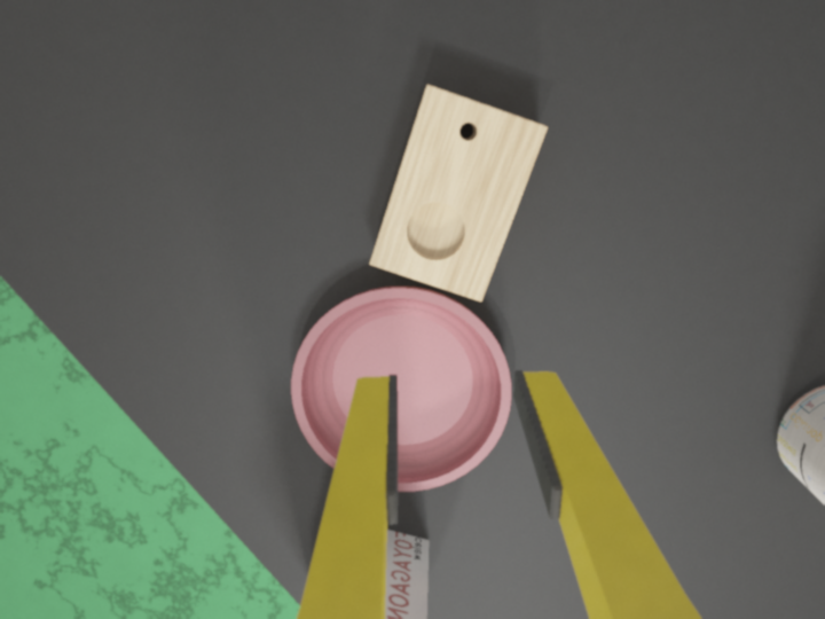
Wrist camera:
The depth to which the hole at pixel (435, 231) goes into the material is 0.6 centimetres.
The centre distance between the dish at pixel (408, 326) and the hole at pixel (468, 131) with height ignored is 12.1 centimetres.
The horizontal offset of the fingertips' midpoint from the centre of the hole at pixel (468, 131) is 5.1 centimetres.
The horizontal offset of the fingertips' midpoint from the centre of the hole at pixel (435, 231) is 1.2 centimetres.
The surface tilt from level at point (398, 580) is 90°.
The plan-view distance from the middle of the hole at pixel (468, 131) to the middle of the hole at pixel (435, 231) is 4.2 centimetres.
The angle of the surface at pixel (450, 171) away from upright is 90°.
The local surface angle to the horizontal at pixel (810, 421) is 90°.
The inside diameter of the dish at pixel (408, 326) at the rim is 9.3 centimetres.
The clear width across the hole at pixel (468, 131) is 0.7 centimetres.
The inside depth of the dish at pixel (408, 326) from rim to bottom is 1.5 centimetres.
